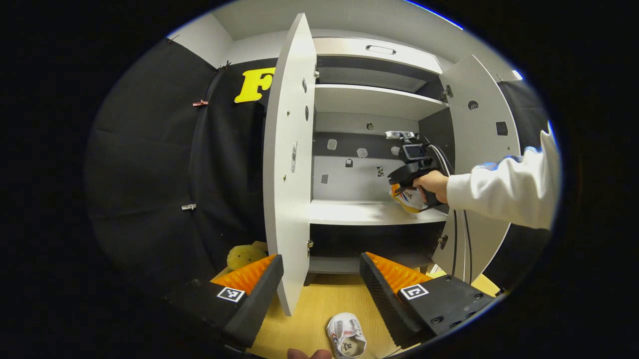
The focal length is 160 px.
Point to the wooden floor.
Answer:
(315, 304)

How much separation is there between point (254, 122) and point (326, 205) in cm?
64.3

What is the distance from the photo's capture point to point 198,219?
2.371ft

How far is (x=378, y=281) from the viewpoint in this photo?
9.0 centimetres

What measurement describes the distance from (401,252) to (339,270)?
261 millimetres

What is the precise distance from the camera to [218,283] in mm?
77

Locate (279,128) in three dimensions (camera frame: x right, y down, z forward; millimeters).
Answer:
(-48, -71, 180)

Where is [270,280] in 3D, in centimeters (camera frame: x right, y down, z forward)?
(-4.1, 9.6, 10.6)

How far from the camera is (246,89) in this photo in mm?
771

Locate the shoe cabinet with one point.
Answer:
[370, 212]

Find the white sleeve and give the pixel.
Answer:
(504, 191)

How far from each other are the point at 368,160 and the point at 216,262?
1.175 m

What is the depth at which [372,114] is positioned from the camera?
0.640m

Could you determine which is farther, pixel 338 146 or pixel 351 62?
pixel 338 146

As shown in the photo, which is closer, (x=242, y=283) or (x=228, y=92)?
(x=242, y=283)

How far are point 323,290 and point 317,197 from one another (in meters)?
0.448

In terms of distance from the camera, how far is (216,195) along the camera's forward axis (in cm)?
78.0

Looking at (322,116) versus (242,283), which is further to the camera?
(322,116)

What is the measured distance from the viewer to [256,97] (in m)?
0.778

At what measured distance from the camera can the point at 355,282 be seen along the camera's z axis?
1.571 ft
